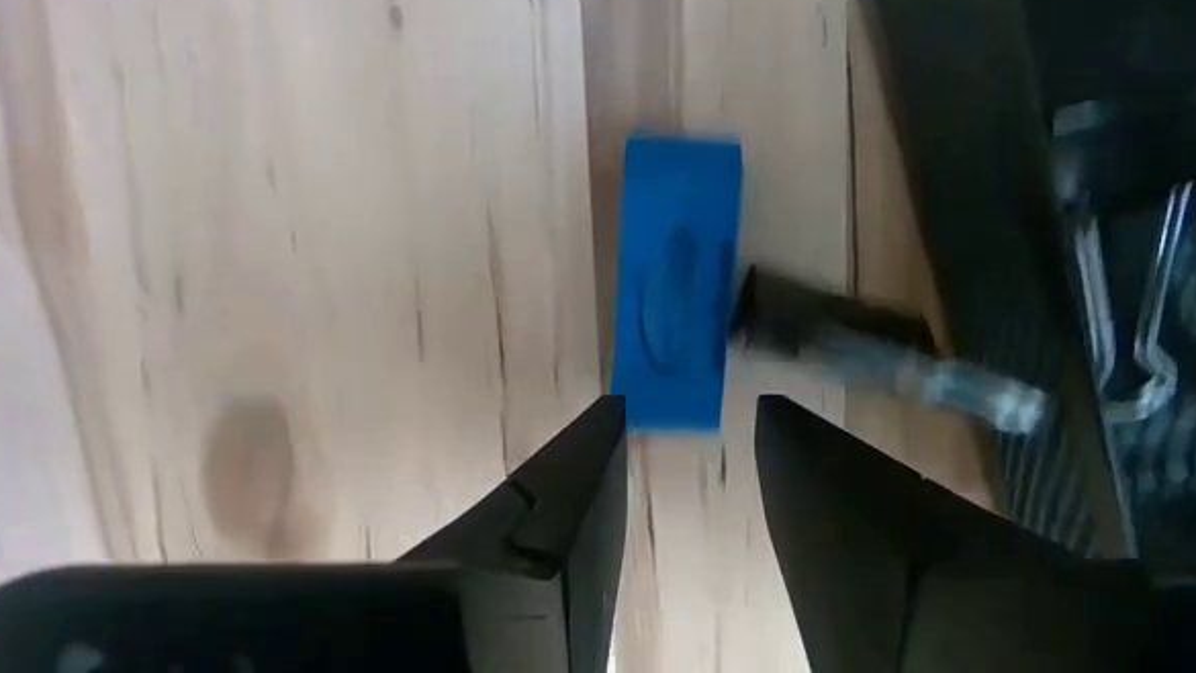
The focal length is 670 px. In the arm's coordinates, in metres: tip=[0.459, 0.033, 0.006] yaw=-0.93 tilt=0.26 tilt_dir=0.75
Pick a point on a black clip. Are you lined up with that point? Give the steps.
Black clip: at (792, 313)
Going straight down, the gripper lands at: (698, 415)
Error right in the picture ≈ 0.015 m
Error up in the picture ≈ 0.017 m
Picture right, in the arm's axes = (cos(yaw), sin(yaw)) = (cos(-0.93), sin(-0.93)) = (0.598, -0.802)
Picture up, in the arm's axes = (-sin(yaw), cos(yaw)) = (0.802, 0.598)
Move = error right × picture right + error up × picture up = 0.015 × (0.598, -0.802) + 0.017 × (0.802, 0.598) = (0.023, -0.002) m
Target = tip + move = (0.459, 0.033) + (0.023, -0.002) = (0.482, 0.031) m
Length of the move = √(0.023² + (-0.002)²) = 0.023 m
Lined up (within 0.02 m)? 0.023 ≥ 0.02, so no
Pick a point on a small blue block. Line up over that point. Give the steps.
Small blue block: at (675, 279)
Going straight down, the gripper lands at: (698, 415)
Error right in the picture ≈ -0.004 m
Error up in the picture ≈ 0.023 m
Picture right, in the arm's axes = (cos(yaw), sin(yaw)) = (cos(-0.93), sin(-0.93)) = (0.598, -0.802)
Picture up, in the arm's axes = (-sin(yaw), cos(yaw)) = (0.802, 0.598)
Move = error right × picture right + error up × picture up = -0.004 × (0.598, -0.802) + 0.023 × (0.802, 0.598) = (0.016, 0.017) m
Target = tip + move = (0.459, 0.033) + (0.016, 0.017) = (0.475, 0.050) m
Length of the move = √(0.016² + 0.017²) = 0.023 m
Lined up before moving (within 0.02 m)? 0.023 ≥ 0.02, so no
